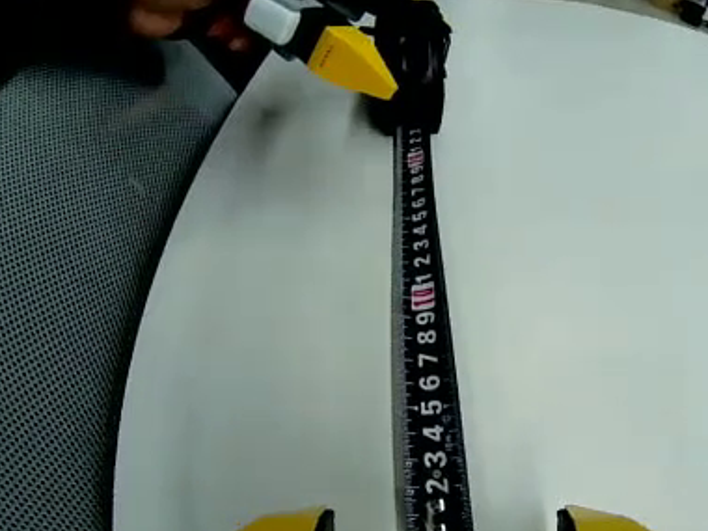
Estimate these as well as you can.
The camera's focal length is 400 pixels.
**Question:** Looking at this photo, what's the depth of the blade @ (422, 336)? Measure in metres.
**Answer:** 0.15 metres

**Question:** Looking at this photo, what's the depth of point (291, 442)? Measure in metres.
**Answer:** 0.15 metres

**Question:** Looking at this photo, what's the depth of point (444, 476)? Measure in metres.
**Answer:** 0.12 metres

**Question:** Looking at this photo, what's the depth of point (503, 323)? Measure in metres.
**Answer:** 0.16 metres

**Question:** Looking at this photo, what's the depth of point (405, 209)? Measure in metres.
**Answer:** 0.20 metres

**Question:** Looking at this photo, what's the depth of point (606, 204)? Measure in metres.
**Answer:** 0.19 metres

